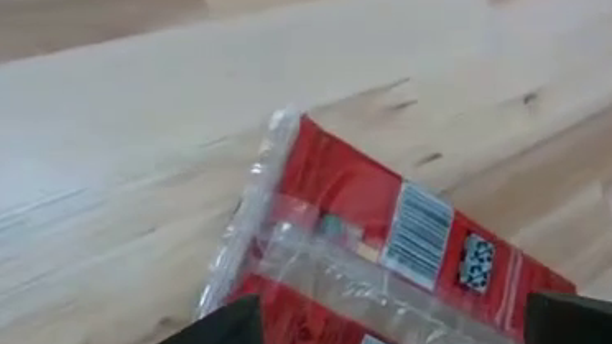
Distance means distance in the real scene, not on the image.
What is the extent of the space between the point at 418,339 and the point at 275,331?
0.215ft

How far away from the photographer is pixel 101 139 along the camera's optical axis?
0.19 metres

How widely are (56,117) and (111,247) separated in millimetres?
47

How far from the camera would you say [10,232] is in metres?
0.17

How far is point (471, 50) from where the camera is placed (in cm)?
28.3

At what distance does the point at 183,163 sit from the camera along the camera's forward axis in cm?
20.0

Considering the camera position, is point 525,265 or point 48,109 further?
point 525,265

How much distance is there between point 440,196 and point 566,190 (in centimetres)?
9.6

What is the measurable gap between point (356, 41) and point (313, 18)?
0.074 ft

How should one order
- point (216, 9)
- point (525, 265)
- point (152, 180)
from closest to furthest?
point (152, 180)
point (216, 9)
point (525, 265)

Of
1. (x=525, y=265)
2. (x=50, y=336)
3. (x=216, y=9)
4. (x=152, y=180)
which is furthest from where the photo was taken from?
(x=525, y=265)

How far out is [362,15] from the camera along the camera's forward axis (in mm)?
255

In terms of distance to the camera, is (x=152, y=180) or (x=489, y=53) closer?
(x=152, y=180)

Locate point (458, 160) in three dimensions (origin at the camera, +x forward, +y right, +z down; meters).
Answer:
(0.262, 0.076, -0.006)

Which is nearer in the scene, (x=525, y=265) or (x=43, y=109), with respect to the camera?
(x=43, y=109)

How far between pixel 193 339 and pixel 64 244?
110mm

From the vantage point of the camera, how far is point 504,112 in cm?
28.5

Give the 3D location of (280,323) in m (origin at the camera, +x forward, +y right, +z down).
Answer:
(0.196, -0.009, 0.057)

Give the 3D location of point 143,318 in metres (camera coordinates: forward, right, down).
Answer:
(0.181, -0.055, 0.050)

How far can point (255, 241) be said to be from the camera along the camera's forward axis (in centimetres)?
20.6

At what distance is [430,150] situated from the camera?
25.6 centimetres

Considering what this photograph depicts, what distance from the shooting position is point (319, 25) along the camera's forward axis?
0.24m

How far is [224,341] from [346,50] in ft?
0.60
